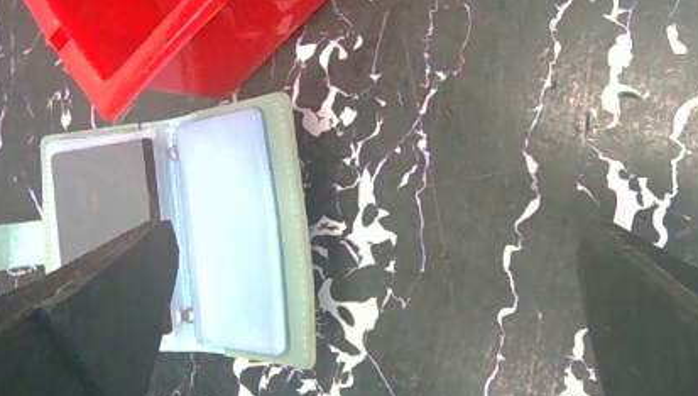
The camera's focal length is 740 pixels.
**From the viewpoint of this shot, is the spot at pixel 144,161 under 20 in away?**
yes

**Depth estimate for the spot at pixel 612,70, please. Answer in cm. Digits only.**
26.3

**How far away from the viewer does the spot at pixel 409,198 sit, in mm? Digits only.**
295

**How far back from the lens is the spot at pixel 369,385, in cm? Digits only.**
30.6

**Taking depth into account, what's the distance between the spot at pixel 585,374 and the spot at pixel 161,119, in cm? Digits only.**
21.1

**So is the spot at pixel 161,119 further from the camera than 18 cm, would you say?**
yes

